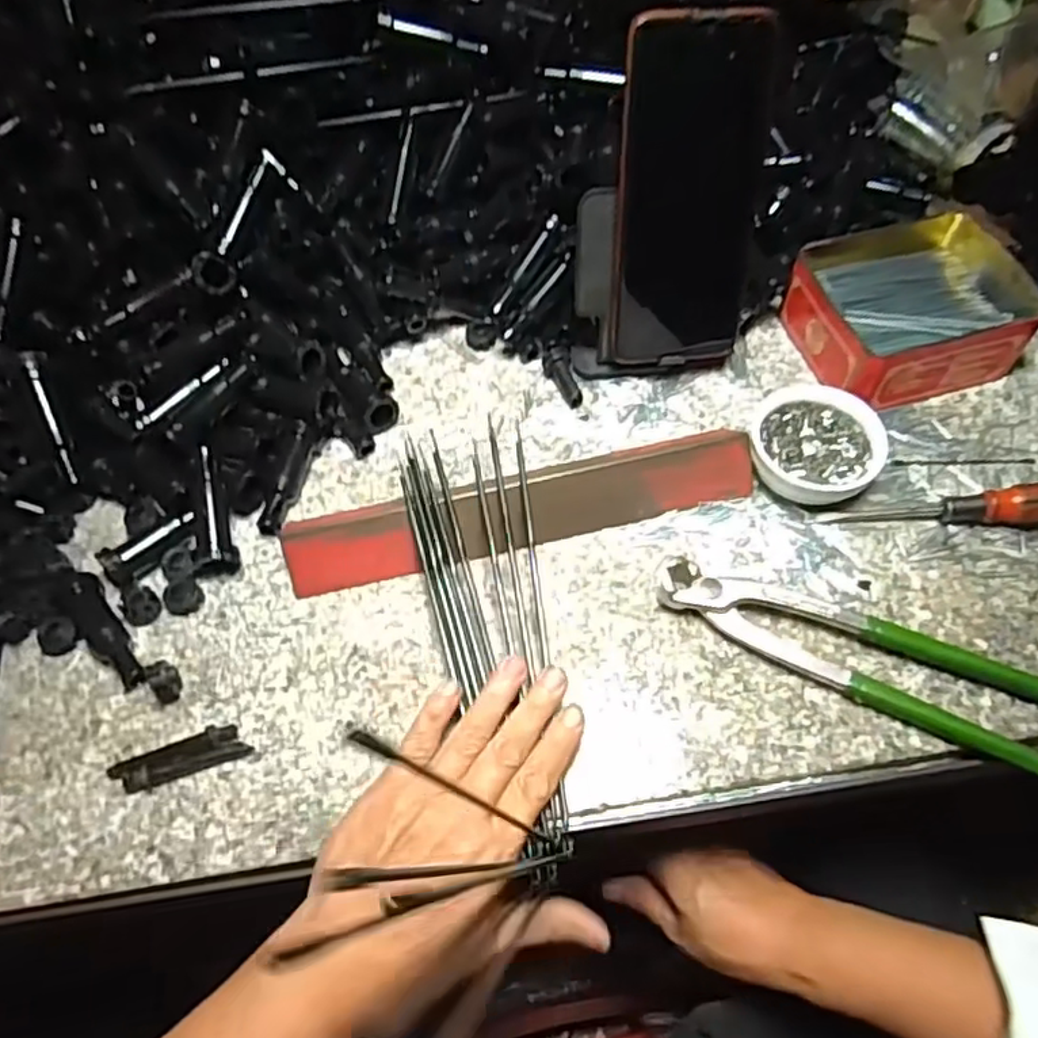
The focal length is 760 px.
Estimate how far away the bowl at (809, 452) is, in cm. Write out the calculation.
Edges: (750, 446), (889, 446)
Physical size across the line of sight ≈ 7.8 cm
Apparent size = 889 − 750 = 139 px
Distance = focal length × physical size ÷ apparent size = 760 × 7.8 ÷ 139 = 42.6 cm
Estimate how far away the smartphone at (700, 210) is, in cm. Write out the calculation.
Edges: (709, 7), (675, 366)
Physical size across the line of sight ≈ 19.4 cm
Apparent size = √((709 − 675)² + (366 − 7)²) = 361 px
Distance = focal length × physical size ÷ apparent size = 760 × 19.4 ÷ 361 = 40.8 cm
